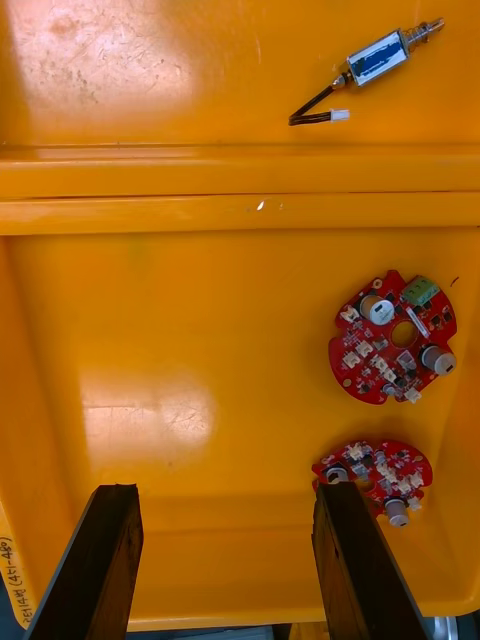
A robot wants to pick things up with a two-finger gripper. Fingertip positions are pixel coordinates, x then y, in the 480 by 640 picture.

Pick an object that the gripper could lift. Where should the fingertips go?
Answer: [[348, 30], [373, 103]]

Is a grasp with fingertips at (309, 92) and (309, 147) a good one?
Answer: Yes

